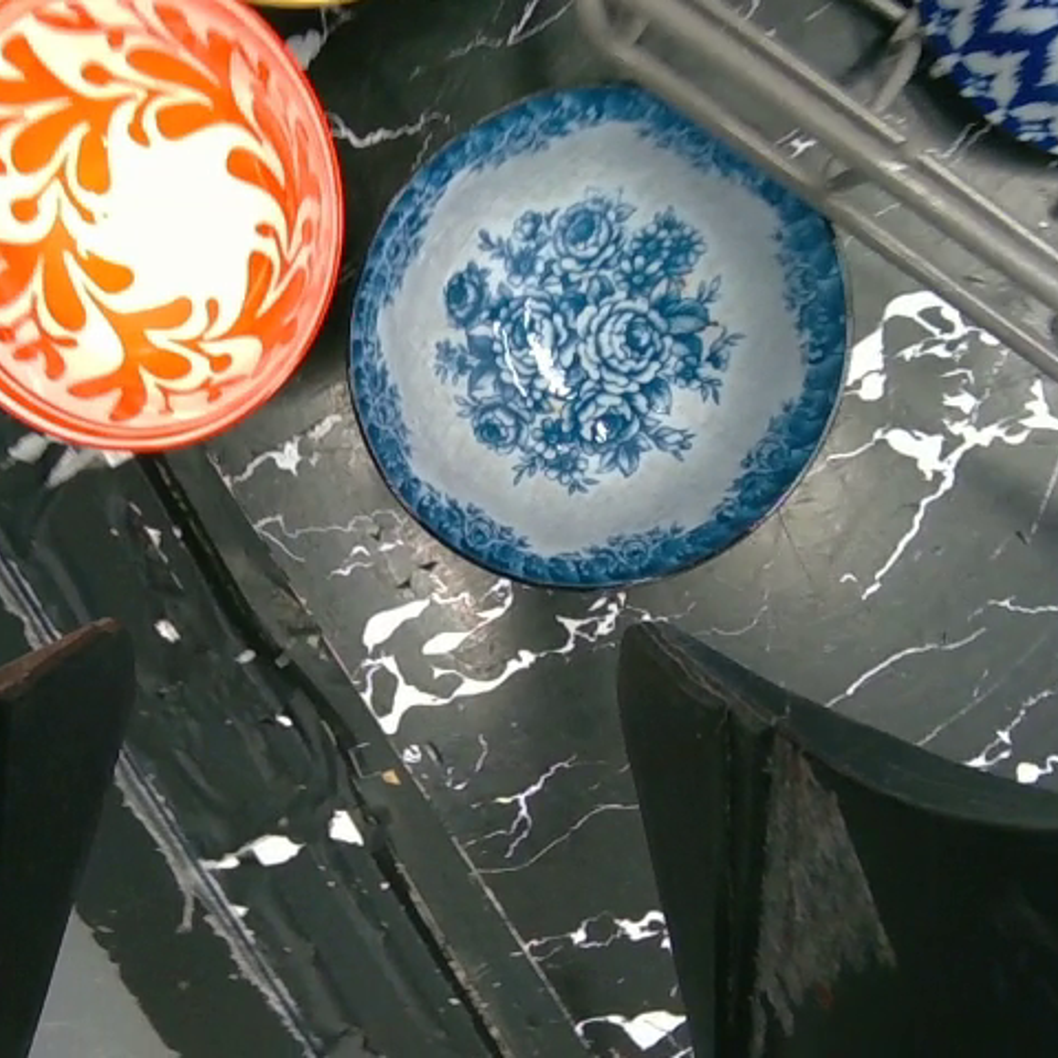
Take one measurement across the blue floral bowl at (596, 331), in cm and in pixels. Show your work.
True size ≈ 11.6 cm
Edge pixels: (388, 206), (790, 489)
Size in the image = √((790 − 388)² + (489 − 206)²) = 492 px
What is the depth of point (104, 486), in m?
0.29
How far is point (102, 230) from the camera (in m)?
0.25
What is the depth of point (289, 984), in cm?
33.0
